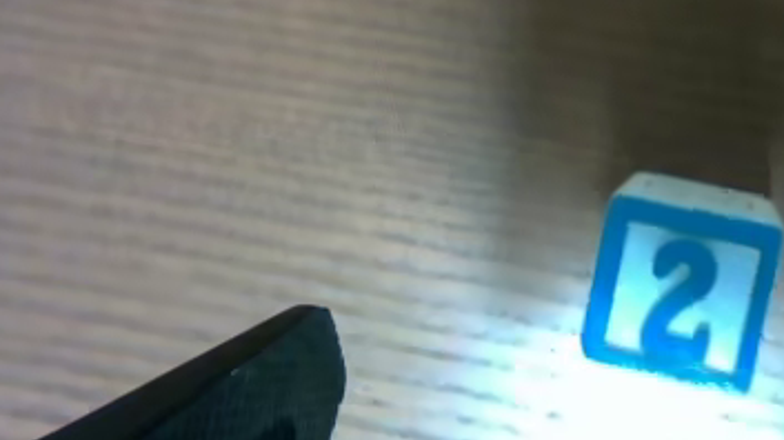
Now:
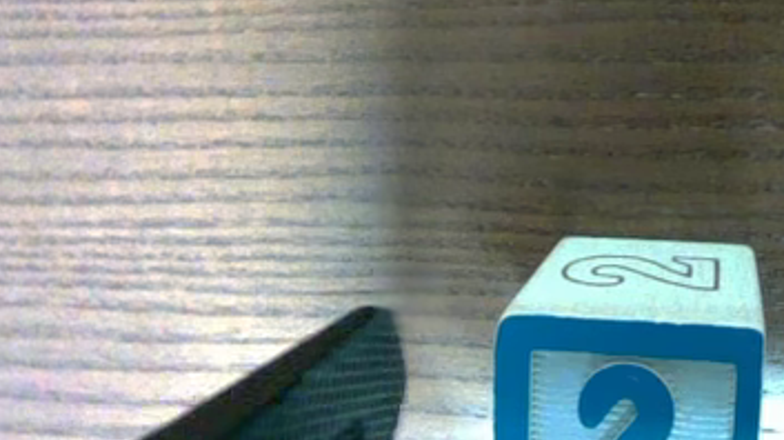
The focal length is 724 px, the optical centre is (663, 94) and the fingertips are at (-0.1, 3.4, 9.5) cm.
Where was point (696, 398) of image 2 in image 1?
[731, 270]
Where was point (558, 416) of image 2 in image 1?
[639, 268]
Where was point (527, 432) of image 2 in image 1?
[618, 276]
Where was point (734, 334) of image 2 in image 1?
[763, 229]
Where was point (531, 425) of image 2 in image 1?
[621, 272]
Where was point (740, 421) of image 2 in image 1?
[758, 288]
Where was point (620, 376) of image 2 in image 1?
[683, 247]
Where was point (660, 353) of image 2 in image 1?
[712, 236]
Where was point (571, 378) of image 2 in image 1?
[650, 244]
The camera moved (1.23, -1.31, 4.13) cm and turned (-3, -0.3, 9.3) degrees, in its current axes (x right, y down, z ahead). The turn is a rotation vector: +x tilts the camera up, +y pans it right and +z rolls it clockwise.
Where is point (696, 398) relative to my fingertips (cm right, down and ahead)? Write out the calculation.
Match in image 1: (731, 270)
Lens distortion: small
With the camera's turn undone = (731, 270) rotated by (3, 0.3, -9.3) degrees = (758, 217)
Parallax in y = 217 - 398 = -181 px
Pixels from centre = 217 - 94 = 123 px
Depth = (focal length * move down - pixels from centre * move ahead) / parallax = (724 * (-1.31) - 123 * 4.13) / (-181) = (-948.44 - 507.99) / (-181) = -1456.43 / (-181) = 8.0 cm
Right of the camera = (x - centre x) * depth / focal length = (696 - 663) * 8.0 / 724 = 0.4 cm
Down from the camera = (y - centre y) * depth / focal length = (398 - 94) * 8.0 / 724 = 3.4 cm
Offset = (right, down, depth) - fingertips = (0.4, 3.4, 8.0) - (-0.1, 3.4, 9.5) = (0.5, 0.0, -1.5) cm
Between the fingers? yes
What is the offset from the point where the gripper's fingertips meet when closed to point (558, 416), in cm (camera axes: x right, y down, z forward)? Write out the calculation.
Match in image 1: (639, 268)
Lens distortion: small
With the camera's turn undone = (639, 268) rotated by (3, 0.3, -9.3) degrees = (668, 230)
Parallax in y = 230 - 416 = -186 px
Pixels from centre = 230 - 94 = 136 px
Depth = (focal length * move down - pixels from centre * move ahead) / parallax = (724 * (-1.31) - 136 * 4.13) / (-186) = (-948.44 - 561.68) / (-186) = -1510.12 / (-186) = 8.1 cm
Right of the camera = (x - centre x) * depth / focal length = (558 - 663) * 8.1 / 724 = -1.2 cm
Down from the camera = (y - centre y) * depth / focal length = (416 - 94) * 8.1 / 724 = 3.6 cm
Offset = (right, down, depth) - fingertips = (-1.2, 3.6, 8.1) - (-0.1, 3.4, 9.5) = (-1.1, 0.2, -1.4) cm
Between the fingers? yes
